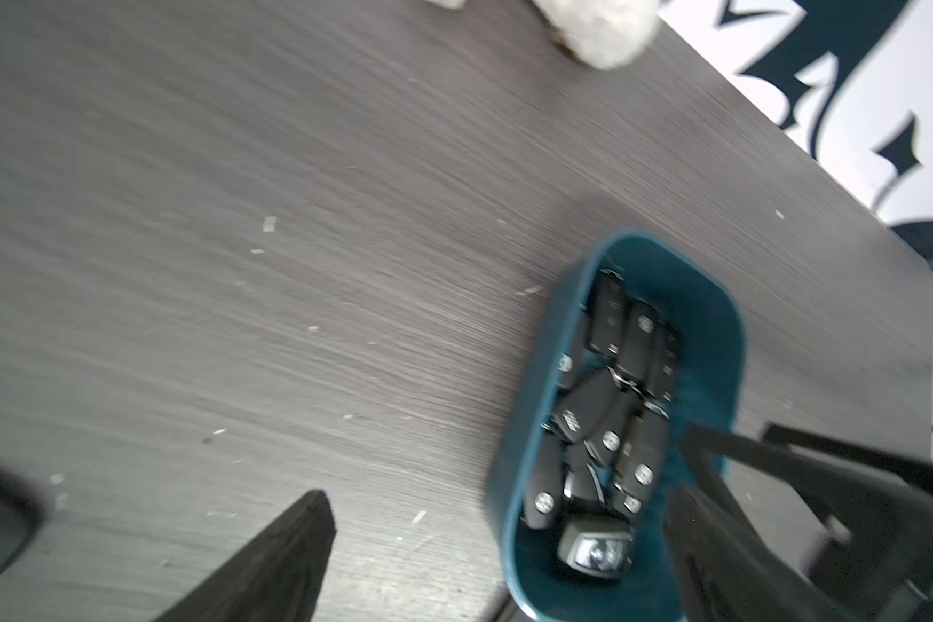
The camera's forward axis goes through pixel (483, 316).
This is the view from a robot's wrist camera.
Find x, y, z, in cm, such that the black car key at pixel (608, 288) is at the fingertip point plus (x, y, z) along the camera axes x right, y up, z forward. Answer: (9.7, 6.8, 20.4)
